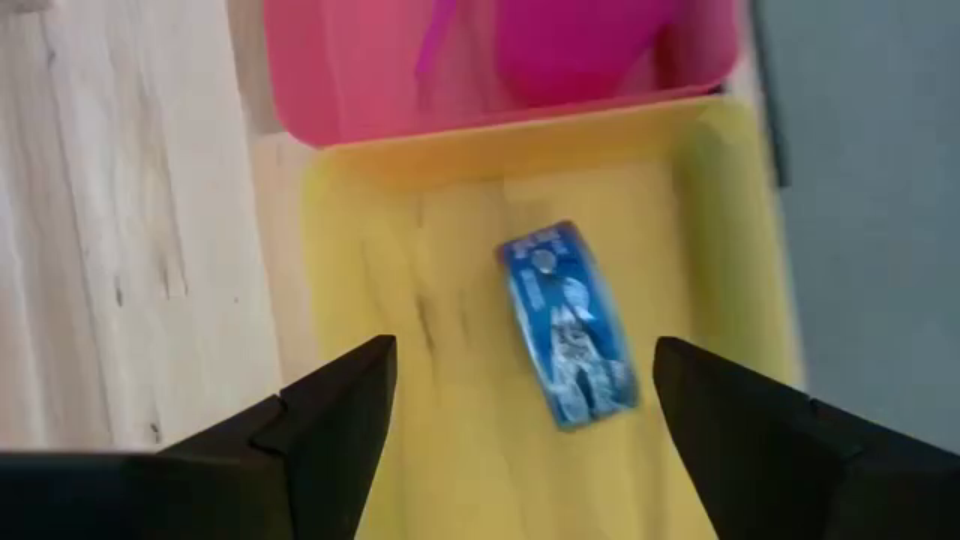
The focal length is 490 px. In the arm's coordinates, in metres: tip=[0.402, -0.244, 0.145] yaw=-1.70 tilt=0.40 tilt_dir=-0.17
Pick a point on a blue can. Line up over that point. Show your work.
Blue can: pixel (570, 326)
Spot straight below the gripper: (497, 320)
Error right in the picture ≈ 0.031 m
Error up in the picture ≈ 0.000 m
Picture right, in the arm's axes = (cos(yaw), sin(yaw)) = (cos(-1.70), sin(-1.70)) = (-0.129, -0.992)
Picture up, in the arm's axes = (-sin(yaw), cos(yaw)) = (0.992, -0.129)
Move = error right · picture right + error up · picture up = 0.031 · (-0.129, -0.992) + 0.000 · (0.992, -0.129) = (-0.004, -0.031) m
Goal = tip + move = (0.402, -0.244) + (-0.004, -0.031) = (0.398, -0.275) m
Length of the move = √((-0.004)² + (-0.031)²) = 0.031 m
Lined up before moving (within 0.02 m)? 0.031 ≥ 0.02, so no
